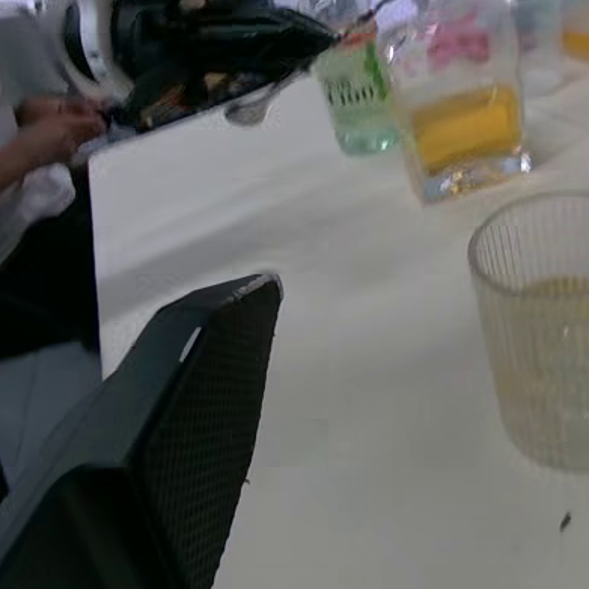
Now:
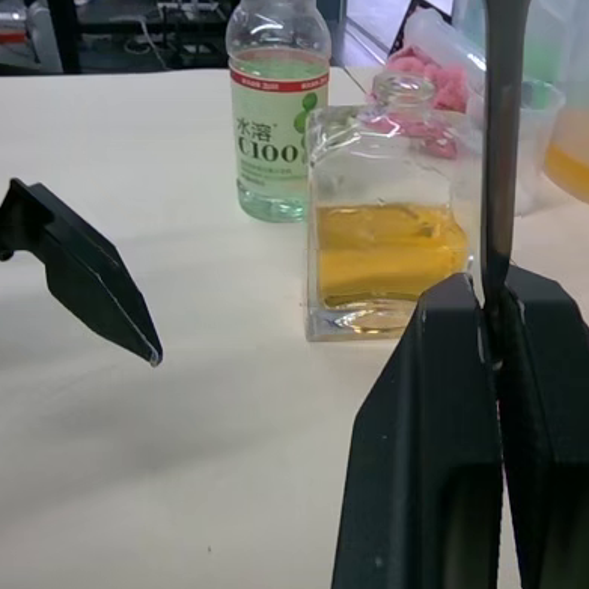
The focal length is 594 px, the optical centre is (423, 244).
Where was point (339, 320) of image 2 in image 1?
[441, 186]
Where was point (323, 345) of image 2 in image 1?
[436, 206]
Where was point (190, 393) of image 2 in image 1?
[358, 252]
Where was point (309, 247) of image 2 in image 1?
[405, 137]
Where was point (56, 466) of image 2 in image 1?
[292, 305]
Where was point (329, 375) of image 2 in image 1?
[448, 218]
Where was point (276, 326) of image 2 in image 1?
[400, 204]
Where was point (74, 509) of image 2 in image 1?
[313, 320]
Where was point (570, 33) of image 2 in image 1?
out of view
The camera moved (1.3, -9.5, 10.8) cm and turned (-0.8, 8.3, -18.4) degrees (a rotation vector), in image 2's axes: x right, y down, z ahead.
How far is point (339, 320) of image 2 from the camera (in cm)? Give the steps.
In image 1: (441, 186)
Lens distortion: small
Without the rotation = (441, 186) rotated by (0.8, -8.3, 18.4) degrees = (375, 172)
Shift in y = 172 - 320 = -148 px
Pixels from centre = 172 - 244 = -72 px
Depth = (focal length × move down - pixels from centre × move ahead) / shift = (594 × (-9.5) - (-72) × 10.8) / (-148) = (-5643 - (-777.6)) / (-148) = -4865.4 / (-148) = 32.9 cm
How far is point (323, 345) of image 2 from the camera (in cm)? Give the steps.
In image 1: (436, 206)
Lens distortion: small
Without the rotation = (436, 206) rotated by (0.8, -8.3, 18.4) degrees = (364, 190)
Shift in y = 190 - 345 = -155 px
Pixels from centre = 190 - 244 = -54 px
Depth = (focal length × move down - pixels from centre × move ahead) / shift = (594 × (-9.5) - (-54) × 10.8) / (-155) = (-5643 - (-583.2)) / (-155) = -5059.8 / (-155) = 32.6 cm
